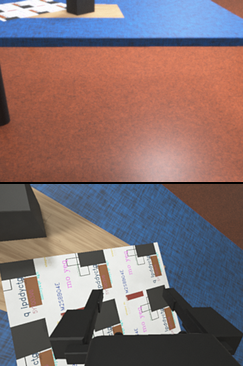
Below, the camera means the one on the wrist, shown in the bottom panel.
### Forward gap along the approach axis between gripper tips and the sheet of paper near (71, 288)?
6.8 cm

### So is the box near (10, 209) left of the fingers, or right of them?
left

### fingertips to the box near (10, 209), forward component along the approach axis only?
3.4 cm

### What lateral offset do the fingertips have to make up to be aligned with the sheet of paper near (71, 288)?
left by 10.0 cm

